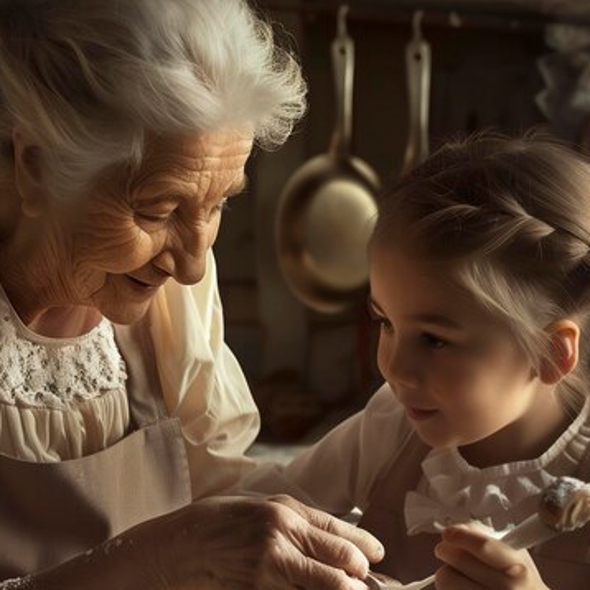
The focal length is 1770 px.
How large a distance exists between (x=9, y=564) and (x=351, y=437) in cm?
44

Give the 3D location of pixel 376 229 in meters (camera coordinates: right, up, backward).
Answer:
(0.09, 0.07, -1.88)

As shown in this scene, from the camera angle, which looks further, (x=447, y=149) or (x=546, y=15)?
(x=546, y=15)

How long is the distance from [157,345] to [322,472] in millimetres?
241

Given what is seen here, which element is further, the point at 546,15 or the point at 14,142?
the point at 546,15

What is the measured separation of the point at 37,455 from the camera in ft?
6.13

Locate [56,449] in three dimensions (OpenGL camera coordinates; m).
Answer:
(-0.26, -0.17, -1.89)

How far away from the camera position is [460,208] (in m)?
1.83

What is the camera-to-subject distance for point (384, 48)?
3489mm

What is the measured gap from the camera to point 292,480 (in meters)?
2.06

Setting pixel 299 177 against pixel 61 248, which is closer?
pixel 61 248

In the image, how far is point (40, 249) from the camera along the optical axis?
1.88 meters

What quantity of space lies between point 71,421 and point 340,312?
1.55 m

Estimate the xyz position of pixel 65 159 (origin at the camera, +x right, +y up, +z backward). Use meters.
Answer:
(-0.23, 0.13, -1.75)

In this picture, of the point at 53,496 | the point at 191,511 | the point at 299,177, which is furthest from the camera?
the point at 299,177

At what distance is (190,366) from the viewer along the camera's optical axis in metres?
2.03

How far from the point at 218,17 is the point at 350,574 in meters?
0.59

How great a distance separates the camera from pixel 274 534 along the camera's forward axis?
5.01ft

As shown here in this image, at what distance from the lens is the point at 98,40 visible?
173cm

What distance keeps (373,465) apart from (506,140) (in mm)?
395

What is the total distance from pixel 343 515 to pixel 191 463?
8.0 inches

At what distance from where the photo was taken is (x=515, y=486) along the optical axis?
1863 millimetres

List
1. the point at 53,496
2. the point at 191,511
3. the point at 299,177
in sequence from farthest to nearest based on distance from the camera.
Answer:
the point at 299,177, the point at 53,496, the point at 191,511
